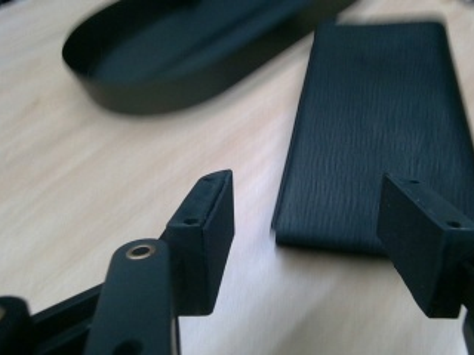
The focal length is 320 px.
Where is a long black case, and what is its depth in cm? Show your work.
Location: (379, 124)
Edges: (292, 140), (469, 136)
Size in the image = sqrt((469 - 292)^2 + (140 - 136)^2) = 177 px
Physical size: about 10.0 cm
Distance = focal length * physical size / size in the image = 320 * 10.0 / 177 = 18.1 cm
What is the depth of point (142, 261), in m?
0.06
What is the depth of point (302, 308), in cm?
13.9
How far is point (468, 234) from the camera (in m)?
0.07
